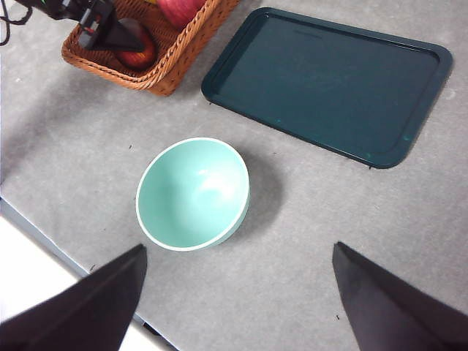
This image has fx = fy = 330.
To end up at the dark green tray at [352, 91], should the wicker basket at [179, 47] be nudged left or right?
right
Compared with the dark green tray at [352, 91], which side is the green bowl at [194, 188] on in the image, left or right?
left
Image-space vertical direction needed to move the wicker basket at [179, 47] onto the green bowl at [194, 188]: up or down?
down
